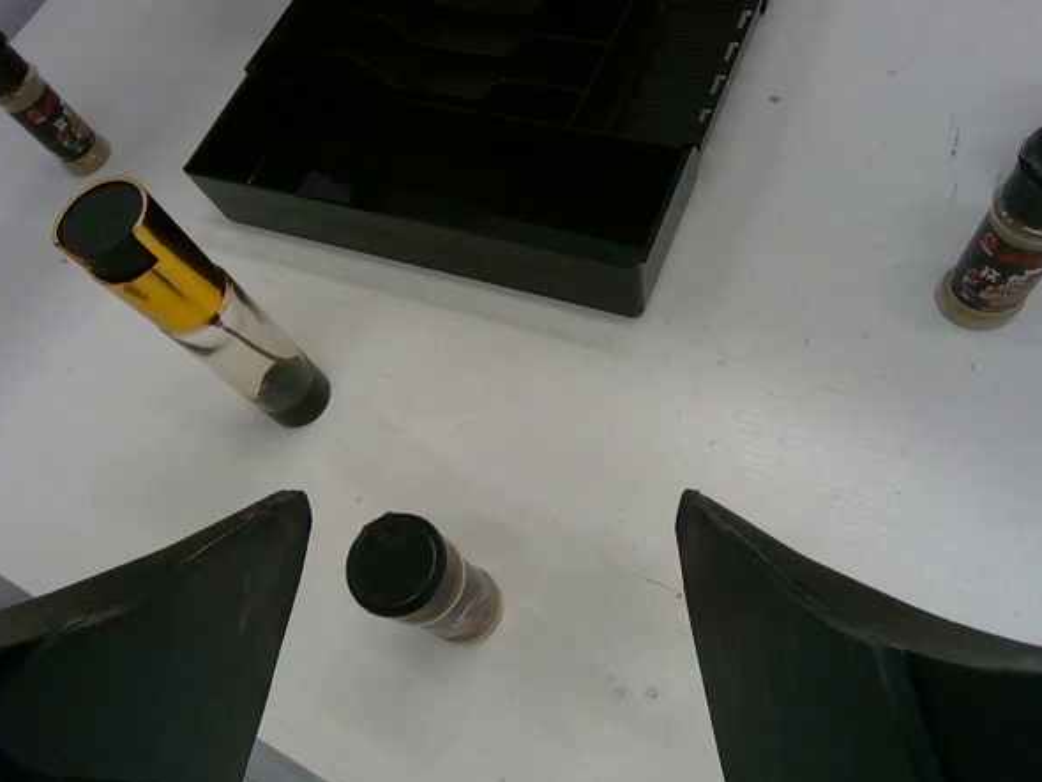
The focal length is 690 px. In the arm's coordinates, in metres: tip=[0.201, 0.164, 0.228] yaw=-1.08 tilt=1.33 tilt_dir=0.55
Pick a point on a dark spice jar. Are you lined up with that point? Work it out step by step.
Dark spice jar: at (1035, 219)
Going straight down, the gripper lands at: (599, 649)
Offset right in the image ~ 0.201 m
Offset up in the image ~ 0.160 m
Image right, in the arm's axes = (cos(yaw), sin(yaw)) = (cos(-1.08), sin(-1.08)) = (0.471, -0.882)
Image up, in the arm's axes = (-sin(yaw), cos(yaw)) = (0.882, 0.471)
Move = offset right * image right + offset up * image up = 0.201 * (0.471, -0.882) + 0.160 * (0.882, 0.471) = (0.236, -0.102) m
Target = tip + move = (0.201, 0.164) + (0.236, -0.102) = (0.437, 0.062) m
Length of the move = sqrt(0.236**2 + (-0.102)**2) = 0.257 m
Lined up (within 0.02 m)? 0.257 >= 0.02, so no
